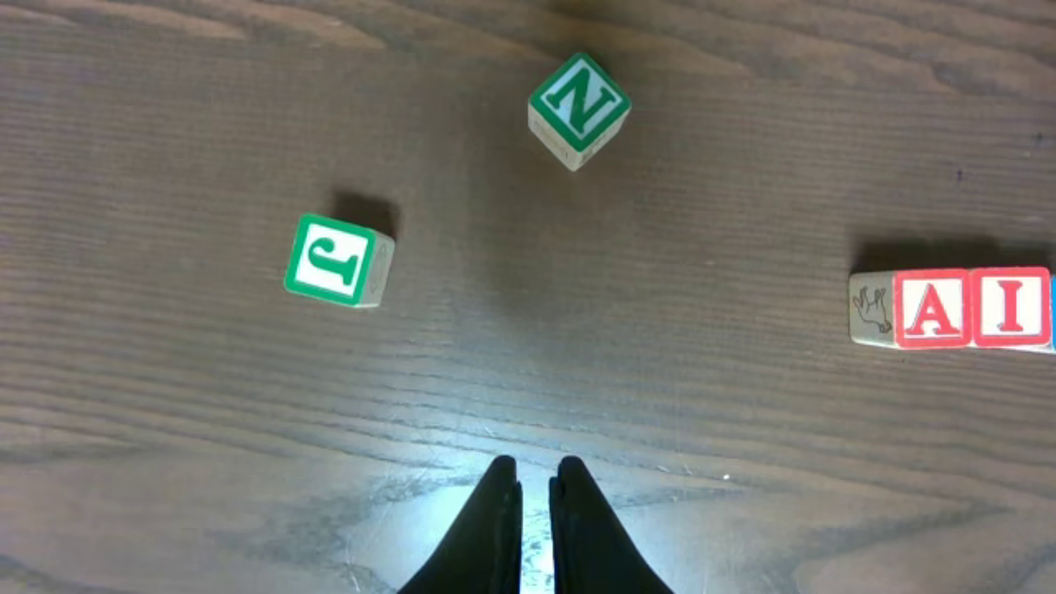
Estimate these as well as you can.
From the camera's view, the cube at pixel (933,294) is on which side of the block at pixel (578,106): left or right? Right.
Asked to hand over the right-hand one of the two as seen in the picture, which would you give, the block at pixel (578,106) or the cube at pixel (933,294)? The cube.
